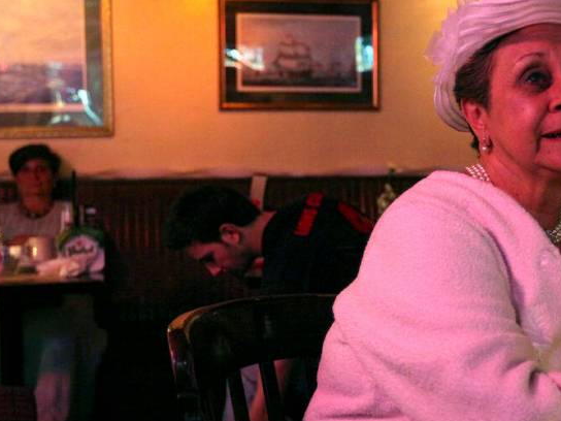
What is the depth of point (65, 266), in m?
3.63
